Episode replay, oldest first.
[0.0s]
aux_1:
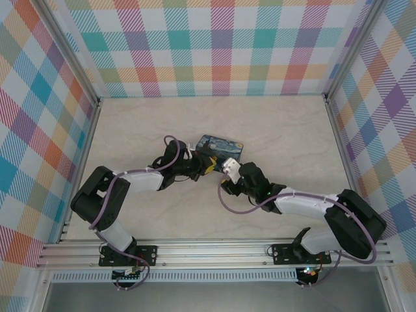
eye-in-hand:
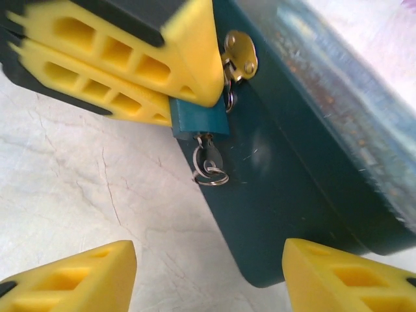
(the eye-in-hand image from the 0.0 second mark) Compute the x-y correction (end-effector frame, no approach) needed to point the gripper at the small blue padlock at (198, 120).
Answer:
Correction is 0.4 centimetres left and 4.2 centimetres up.
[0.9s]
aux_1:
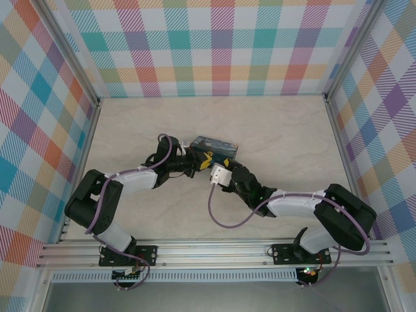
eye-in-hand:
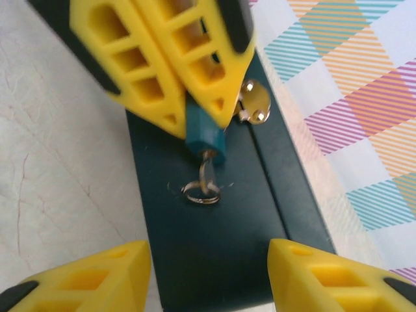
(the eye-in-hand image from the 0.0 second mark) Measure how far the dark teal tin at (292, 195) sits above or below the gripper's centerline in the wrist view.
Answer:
I'd say 1.2 centimetres up.
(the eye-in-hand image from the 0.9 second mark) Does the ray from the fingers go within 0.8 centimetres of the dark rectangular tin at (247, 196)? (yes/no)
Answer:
no
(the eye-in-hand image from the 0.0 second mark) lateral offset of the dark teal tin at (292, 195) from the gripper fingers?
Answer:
About 3.4 centimetres right.
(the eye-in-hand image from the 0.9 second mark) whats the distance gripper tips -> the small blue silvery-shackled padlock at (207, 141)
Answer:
The gap is 4.1 centimetres.
